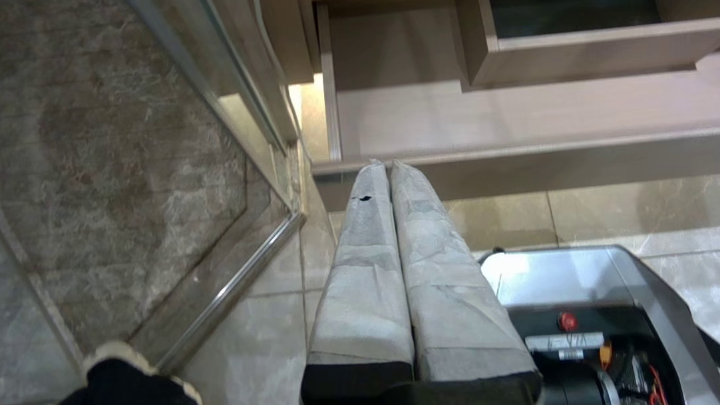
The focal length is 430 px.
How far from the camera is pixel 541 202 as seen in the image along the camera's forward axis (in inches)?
32.01

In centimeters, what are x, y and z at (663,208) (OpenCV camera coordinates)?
(57.4, 1.2, 83.5)

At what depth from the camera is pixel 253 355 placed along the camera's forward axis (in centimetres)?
72.2

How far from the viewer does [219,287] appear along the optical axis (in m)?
0.72

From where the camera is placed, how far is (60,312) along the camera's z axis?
2.266ft

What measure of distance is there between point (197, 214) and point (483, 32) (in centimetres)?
54.9

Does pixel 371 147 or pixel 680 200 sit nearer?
pixel 371 147

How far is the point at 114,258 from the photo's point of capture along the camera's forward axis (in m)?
0.72

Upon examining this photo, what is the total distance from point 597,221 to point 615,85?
9.65 inches

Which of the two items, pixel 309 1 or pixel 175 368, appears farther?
pixel 175 368

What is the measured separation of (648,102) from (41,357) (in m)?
1.10

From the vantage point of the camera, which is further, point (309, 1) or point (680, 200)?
point (680, 200)

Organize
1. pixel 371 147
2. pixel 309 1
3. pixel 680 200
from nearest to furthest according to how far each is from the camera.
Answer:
pixel 309 1 < pixel 371 147 < pixel 680 200

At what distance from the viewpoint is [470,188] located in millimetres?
613

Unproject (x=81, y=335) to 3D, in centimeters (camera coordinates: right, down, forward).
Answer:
(-45.7, 21.7, 68.7)

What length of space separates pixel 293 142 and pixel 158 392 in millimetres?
459

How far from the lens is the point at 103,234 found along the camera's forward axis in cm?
72.6

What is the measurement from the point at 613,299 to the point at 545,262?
116mm

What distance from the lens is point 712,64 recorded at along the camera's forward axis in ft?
2.60

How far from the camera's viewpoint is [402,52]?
0.70m

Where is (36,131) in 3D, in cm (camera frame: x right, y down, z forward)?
(-58.7, -12.8, 75.5)

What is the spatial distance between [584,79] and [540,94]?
0.272 feet

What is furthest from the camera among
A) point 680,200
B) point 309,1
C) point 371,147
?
point 680,200
